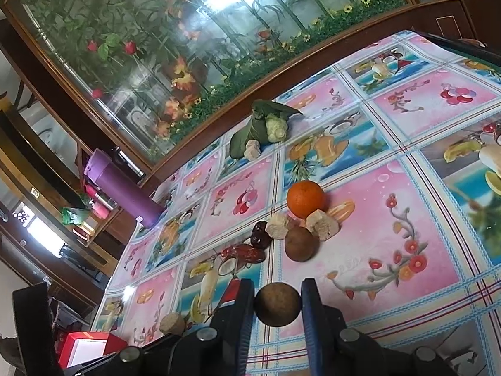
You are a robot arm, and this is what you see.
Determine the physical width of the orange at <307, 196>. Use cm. 3.2 cm
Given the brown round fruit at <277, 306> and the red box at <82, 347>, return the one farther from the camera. the red box
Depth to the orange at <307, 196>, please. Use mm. 199 mm
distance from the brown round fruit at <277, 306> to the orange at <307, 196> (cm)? 10.8 cm
